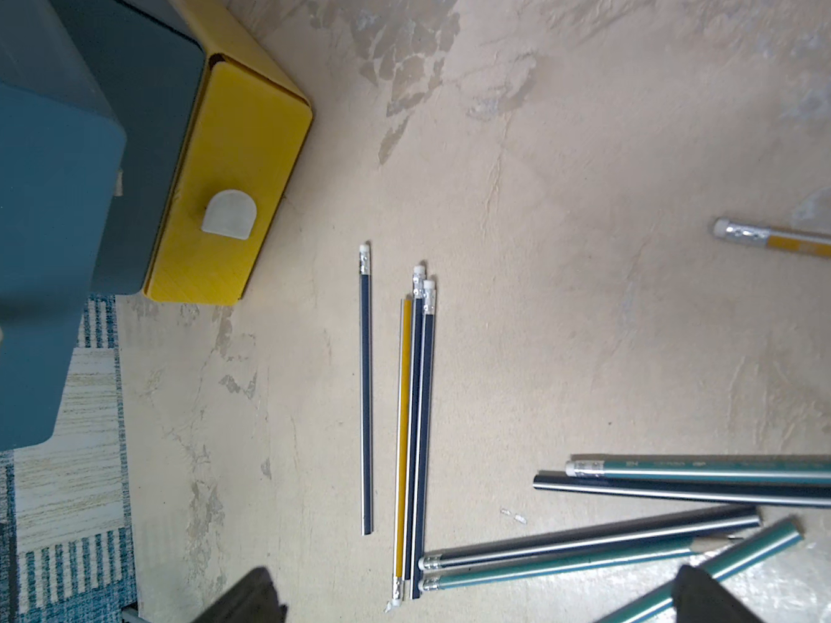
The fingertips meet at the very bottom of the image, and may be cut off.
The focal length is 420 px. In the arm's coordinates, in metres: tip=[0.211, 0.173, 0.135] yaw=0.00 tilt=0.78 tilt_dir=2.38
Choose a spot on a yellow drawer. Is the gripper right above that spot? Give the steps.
Yellow drawer: pixel (227, 181)
Going straight down, the gripper lands at: (627, 486)
Offset right in the picture ~ -0.272 m
Offset up in the picture ~ 0.180 m
Picture right, in the arm's axes = (cos(yaw), sin(yaw)) = (cos(0.00), sin(0.00)) = (1.000, 0.000)
Picture up, in the arm's axes = (-sin(yaw), cos(yaw)) = (0.000, 1.000)
Move = offset right * picture right + offset up * picture up = -0.272 * (1.000, 0.000) + 0.180 * (0.000, 1.000) = (-0.272, 0.180) m
Goal = tip + move = (0.211, 0.173) + (-0.272, 0.180) = (-0.061, 0.353) m
Distance to move = sqrt((-0.272)**2 + 0.180**2) = 0.326 m
Lined up (within 0.02 m)? 0.326 >= 0.02, so no
